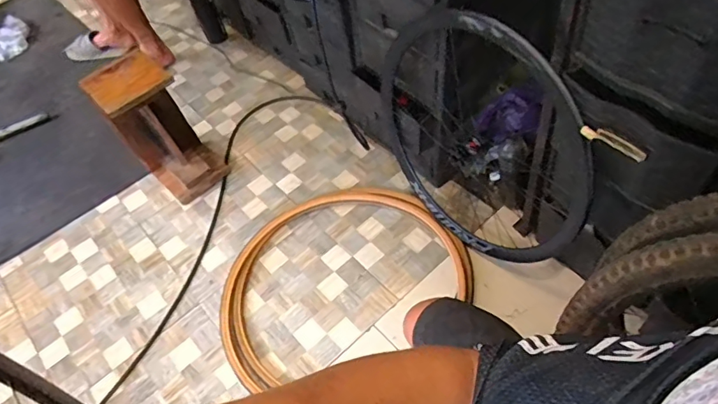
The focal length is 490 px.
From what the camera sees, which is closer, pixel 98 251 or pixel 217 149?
pixel 98 251

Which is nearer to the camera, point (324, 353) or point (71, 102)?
point (324, 353)

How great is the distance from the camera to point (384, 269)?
1.357 meters

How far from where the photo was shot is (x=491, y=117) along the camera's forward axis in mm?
1238

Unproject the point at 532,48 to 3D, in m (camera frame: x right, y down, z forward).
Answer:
(0.315, -0.277, 0.870)

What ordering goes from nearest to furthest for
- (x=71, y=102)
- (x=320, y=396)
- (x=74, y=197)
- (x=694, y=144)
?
1. (x=320, y=396)
2. (x=694, y=144)
3. (x=74, y=197)
4. (x=71, y=102)

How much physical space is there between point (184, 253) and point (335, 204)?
0.470 metres

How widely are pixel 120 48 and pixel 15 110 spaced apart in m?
0.500

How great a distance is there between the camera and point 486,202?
143.9 cm

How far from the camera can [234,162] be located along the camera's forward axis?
5.617 ft

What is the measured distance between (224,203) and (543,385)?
1406 mm

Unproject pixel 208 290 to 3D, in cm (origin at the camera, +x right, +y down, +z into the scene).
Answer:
(-41.9, 25.0, 140.5)

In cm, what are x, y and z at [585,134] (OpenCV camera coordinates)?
(41.0, -12.3, 85.8)

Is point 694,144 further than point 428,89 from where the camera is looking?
No

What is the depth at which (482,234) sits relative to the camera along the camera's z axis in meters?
1.306

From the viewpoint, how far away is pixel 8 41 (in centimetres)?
225.8

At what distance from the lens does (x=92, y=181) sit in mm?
1746

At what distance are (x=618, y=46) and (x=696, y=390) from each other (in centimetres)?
69.6

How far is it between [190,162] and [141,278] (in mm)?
400

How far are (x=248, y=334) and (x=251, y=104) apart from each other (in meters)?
0.981

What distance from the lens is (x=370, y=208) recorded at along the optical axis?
147.1 cm

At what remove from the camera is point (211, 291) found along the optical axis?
140.0 centimetres

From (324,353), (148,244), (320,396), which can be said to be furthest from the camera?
(148,244)
